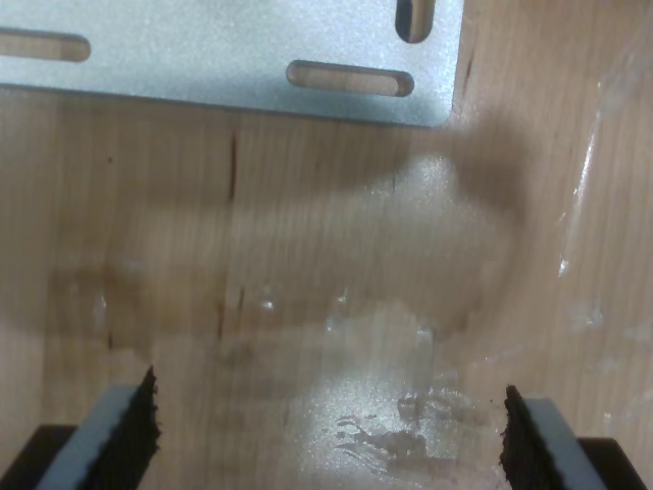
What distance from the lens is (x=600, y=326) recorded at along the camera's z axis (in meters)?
0.178

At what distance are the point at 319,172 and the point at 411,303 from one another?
0.044 meters

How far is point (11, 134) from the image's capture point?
0.150m

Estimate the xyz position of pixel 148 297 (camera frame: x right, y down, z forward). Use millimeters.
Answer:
(-48, 14, 160)

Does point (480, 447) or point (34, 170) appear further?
point (480, 447)

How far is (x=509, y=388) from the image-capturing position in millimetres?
176

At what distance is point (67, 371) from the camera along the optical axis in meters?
0.160

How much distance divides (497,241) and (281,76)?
2.86 inches

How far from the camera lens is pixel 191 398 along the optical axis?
0.165 m

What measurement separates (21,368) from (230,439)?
0.184 feet

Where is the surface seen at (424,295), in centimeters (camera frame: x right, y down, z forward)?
(2.5, 1.4, 17.0)

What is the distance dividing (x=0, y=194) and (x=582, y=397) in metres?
0.165

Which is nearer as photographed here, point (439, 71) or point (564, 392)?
point (439, 71)

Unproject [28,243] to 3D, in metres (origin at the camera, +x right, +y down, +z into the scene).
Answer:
(-0.075, 0.000, 0.154)

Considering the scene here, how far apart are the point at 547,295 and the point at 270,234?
7.9 centimetres

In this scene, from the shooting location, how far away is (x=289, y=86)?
152 mm

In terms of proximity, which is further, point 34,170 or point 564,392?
point 564,392

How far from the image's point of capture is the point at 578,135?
16.9 centimetres

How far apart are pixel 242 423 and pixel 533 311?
86mm

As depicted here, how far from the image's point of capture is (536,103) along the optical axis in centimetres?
16.6

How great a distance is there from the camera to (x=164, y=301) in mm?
161
